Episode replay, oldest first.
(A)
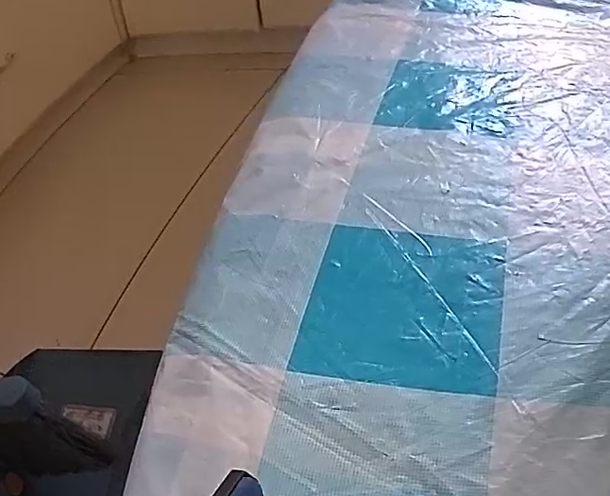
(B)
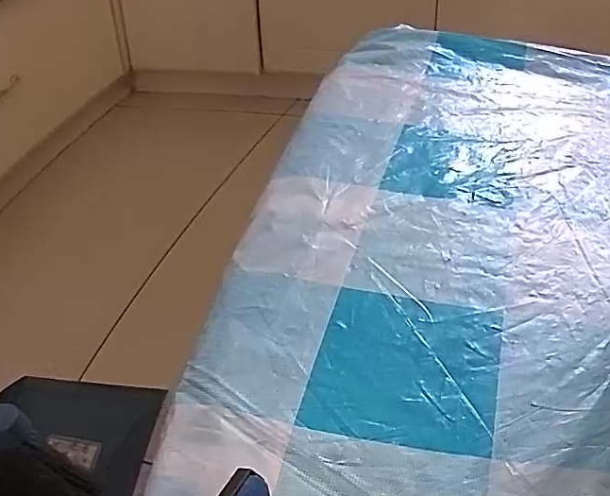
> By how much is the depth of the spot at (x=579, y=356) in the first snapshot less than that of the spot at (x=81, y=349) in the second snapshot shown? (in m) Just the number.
0.661
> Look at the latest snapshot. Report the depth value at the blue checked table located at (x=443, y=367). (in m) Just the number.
0.169
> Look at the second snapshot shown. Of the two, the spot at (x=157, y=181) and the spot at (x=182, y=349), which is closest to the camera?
spot at (x=182, y=349)
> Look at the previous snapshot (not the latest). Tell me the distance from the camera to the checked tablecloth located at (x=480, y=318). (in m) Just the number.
0.155
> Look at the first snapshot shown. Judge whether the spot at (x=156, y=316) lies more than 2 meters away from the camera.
no
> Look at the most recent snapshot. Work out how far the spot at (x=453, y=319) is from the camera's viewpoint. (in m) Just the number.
0.183
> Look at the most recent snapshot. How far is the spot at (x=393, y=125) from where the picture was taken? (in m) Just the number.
0.277
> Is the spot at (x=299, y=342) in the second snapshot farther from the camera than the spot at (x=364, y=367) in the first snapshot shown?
yes
